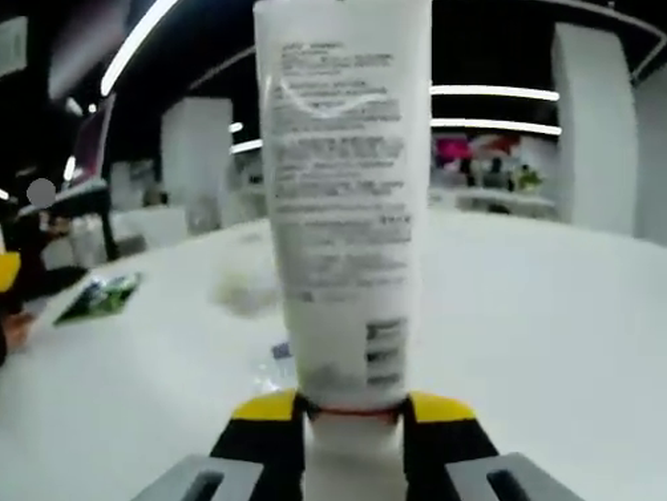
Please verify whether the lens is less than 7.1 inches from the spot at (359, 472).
yes
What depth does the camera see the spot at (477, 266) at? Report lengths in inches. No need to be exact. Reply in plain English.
14 inches.
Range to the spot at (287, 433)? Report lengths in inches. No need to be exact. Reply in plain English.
Close to 3 inches.
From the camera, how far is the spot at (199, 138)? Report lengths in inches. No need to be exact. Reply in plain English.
Approximately 165 inches.
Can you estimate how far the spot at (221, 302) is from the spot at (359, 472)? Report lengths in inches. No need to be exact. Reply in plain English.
10 inches
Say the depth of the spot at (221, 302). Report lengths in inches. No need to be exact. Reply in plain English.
It's about 12 inches away.
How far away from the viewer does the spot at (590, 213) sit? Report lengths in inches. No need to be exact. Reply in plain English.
Looks like 67 inches.
